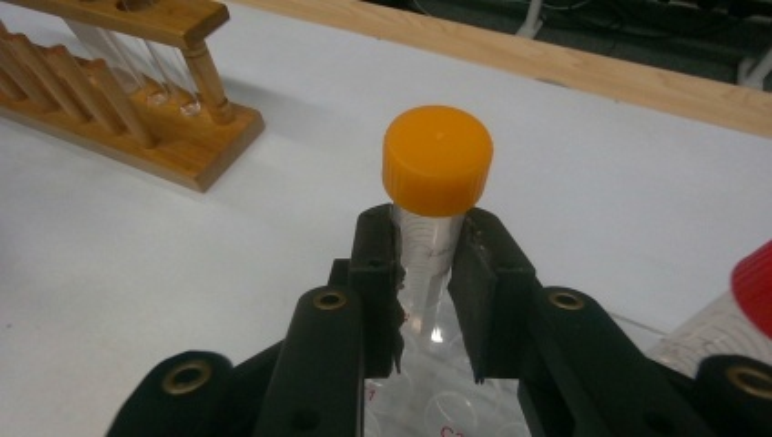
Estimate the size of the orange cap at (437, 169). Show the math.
True size ≈ 1.8 cm
Edge pixels: (437, 106), (437, 215)
Size in pixels = 215 − 106 = 109 px
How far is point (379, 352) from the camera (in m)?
0.079
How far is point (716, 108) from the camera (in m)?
0.318
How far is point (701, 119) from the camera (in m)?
0.310
